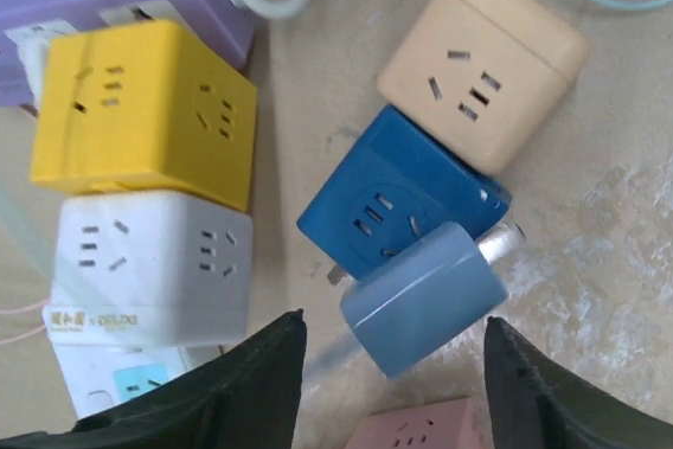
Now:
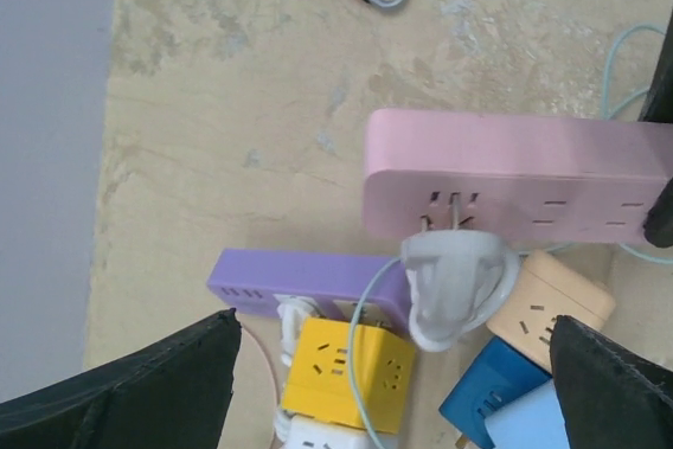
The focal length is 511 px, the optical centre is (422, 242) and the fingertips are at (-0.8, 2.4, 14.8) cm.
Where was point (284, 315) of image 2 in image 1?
[27, 58]
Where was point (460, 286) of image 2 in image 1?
out of view
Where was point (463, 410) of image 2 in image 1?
[333, 221]
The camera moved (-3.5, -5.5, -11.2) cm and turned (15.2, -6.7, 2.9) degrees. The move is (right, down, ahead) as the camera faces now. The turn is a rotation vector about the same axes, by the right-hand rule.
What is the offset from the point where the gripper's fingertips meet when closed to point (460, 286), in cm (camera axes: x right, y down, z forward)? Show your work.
Same point in image 1: out of view, so can't triangulate
Estimated depth ~ 15.7 cm
Right of the camera = (x - centre x) * depth / focal length = (460 - 422) * 15.7 / 511 = 1.2 cm
Down from the camera = (y - centre y) * depth / focal length = (286 - 242) * 15.7 / 511 = 1.4 cm
From the fingertips = (right, down, depth) - fingertips = (1.2, 1.4, 15.7) - (-0.8, 2.4, 14.8) = (2.0, -1.0, 0.9) cm
If I closed now, would that point be between the fingertips? maybe
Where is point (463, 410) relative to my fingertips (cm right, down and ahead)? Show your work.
Same point in image 1: (333, 221)
Lens distortion: small
With the camera's turn undone = (333, 221) rotated by (-15.2, 6.7, -2.9) degrees = (395, 361)
Disparity in x = 395 - 463 = -68 px
Pixels from centre = 395 - 422 = -27 px
Depth = (focal length * move right - pixels from centre * move ahead) / disparity = (511 * (-3.5) - (-27) * (-11.2)) / (-68) = (-1788.5 - 302.4) / (-68) = -2090.9 / (-68) = 30.7 cm
Right of the camera = (x - centre x) * depth / focal length = (463 - 422) * 30.7 / 511 = 2.5 cm
Down from the camera = (y - centre y) * depth / focal length = (410 - 242) * 30.7 / 511 = 10.1 cm
From the fingertips = (right, down, depth) - fingertips = (2.5, 10.1, 30.7) - (-0.8, 2.4, 14.8) = (3.3, 7.7, 15.9) cm
If I closed now, would that point be between the fingertips? no
